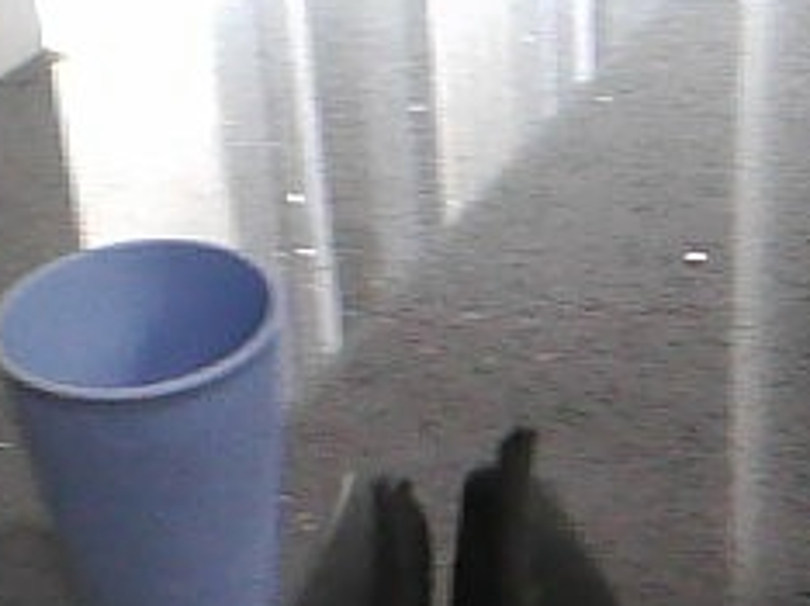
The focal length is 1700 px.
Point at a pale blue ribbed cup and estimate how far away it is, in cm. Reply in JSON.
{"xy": [136, 351], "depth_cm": 51.8}
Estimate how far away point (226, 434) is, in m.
0.462
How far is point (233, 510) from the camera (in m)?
0.479
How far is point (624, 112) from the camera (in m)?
0.836
